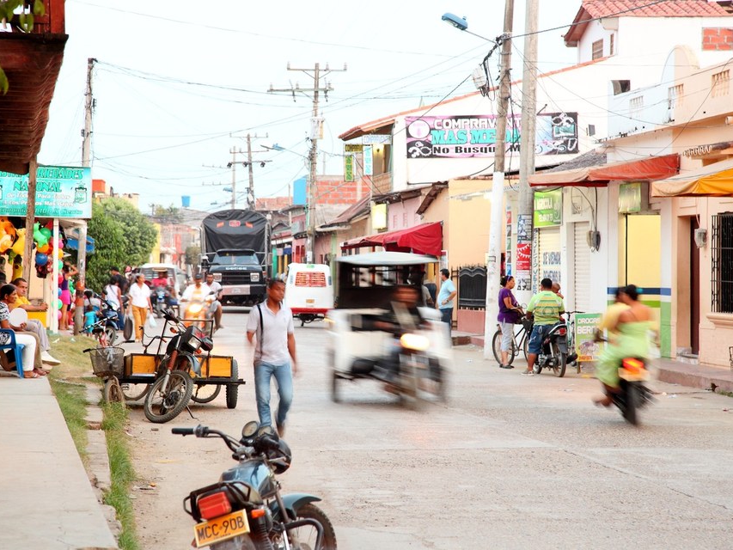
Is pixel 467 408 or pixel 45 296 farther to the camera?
pixel 45 296

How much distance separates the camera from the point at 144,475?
396 inches

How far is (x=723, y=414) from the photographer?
581 inches

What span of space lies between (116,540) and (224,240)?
43393 millimetres

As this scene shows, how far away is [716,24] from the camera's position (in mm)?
43733

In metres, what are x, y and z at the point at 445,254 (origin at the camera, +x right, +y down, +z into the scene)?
(2.77, -0.71, 39.82)

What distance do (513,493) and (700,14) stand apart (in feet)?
128

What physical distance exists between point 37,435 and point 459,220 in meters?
29.6

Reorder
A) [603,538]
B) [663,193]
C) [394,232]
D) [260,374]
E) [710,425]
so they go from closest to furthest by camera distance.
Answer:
[603,538] < [260,374] < [710,425] < [663,193] < [394,232]

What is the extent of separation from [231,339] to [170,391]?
16.7m

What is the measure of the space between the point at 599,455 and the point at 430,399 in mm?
5240

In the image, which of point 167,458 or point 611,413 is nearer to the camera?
point 167,458

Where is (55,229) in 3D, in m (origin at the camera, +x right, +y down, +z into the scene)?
(-8.05, -1.19, 29.31)

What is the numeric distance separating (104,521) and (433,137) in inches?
1577

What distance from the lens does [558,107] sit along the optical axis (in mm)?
45193

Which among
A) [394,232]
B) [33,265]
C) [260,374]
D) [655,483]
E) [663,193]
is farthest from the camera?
[394,232]

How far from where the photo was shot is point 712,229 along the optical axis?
2075 cm

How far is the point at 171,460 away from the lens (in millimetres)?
10915

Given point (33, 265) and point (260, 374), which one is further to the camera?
point (33, 265)

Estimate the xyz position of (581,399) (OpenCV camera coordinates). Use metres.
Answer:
(3.13, 1.81, 16.62)

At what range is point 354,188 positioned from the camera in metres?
76.6

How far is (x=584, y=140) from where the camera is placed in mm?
44579

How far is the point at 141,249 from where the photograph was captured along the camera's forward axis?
69.1m
